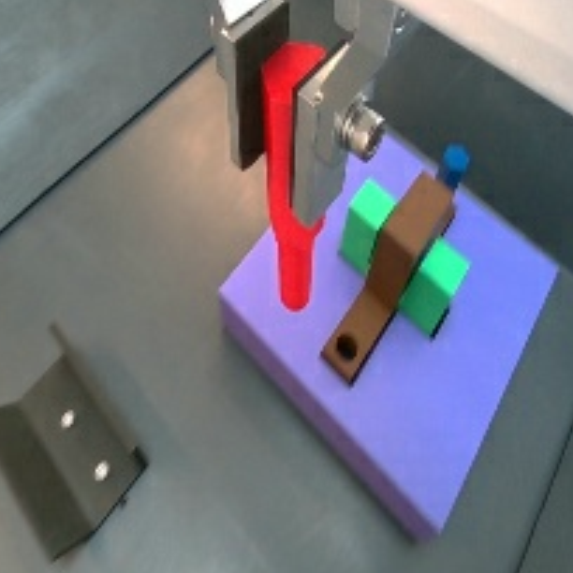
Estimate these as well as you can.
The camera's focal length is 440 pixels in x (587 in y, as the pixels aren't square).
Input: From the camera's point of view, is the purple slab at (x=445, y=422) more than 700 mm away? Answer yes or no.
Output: no
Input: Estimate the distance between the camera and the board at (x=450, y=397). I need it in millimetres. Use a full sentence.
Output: The distance between the lens and the board at (x=450, y=397) is 371 mm.
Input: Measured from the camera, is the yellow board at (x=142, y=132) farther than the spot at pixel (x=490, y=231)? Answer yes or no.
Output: This image doesn't seem to have a yellow board in it.
